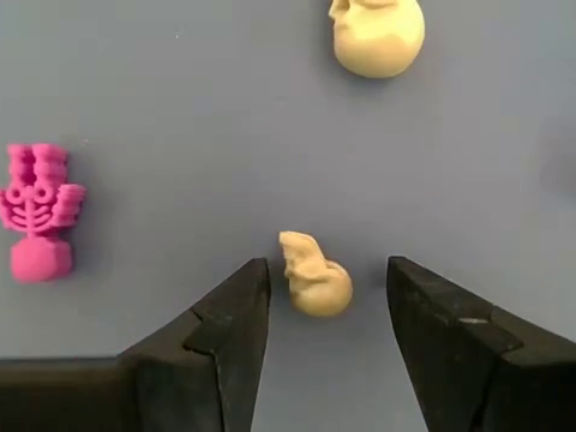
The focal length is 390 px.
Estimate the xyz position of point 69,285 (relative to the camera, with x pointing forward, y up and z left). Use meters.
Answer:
(0.104, -0.018, 0.058)

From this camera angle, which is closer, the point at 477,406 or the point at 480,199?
the point at 477,406

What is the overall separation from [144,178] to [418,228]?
76 millimetres

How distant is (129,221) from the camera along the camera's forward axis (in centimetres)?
10.5

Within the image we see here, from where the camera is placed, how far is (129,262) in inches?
4.14

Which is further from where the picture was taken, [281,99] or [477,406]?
[281,99]

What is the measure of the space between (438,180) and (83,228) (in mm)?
98

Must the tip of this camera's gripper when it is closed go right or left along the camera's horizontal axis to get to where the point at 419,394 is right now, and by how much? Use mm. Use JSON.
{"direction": "right", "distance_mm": 19}

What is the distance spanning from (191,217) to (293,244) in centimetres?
2.9

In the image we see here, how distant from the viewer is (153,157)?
0.344 feet

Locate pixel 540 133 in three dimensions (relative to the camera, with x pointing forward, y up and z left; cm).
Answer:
(11.2, 2.4, -7.3)

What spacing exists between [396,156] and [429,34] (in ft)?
0.116

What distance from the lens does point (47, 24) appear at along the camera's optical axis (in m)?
0.102

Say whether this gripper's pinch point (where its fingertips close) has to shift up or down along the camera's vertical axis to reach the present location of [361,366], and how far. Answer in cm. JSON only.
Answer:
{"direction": "down", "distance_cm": 2.4}

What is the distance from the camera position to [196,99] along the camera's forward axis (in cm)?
10.5

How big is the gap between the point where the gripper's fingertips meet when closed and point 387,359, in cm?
2.8

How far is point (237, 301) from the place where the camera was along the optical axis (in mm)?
78

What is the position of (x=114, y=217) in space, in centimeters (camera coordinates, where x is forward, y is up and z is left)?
(10.5, 0.0, 4.6)

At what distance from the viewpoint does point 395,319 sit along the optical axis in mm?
99

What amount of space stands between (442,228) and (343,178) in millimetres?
32

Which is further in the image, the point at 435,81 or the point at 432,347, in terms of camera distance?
the point at 435,81

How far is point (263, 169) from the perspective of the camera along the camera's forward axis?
10.7 centimetres

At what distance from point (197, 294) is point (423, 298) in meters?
0.058

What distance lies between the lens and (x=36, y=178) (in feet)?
0.319

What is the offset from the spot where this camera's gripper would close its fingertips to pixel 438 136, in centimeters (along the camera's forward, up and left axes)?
(0.1, 4.1, -3.2)
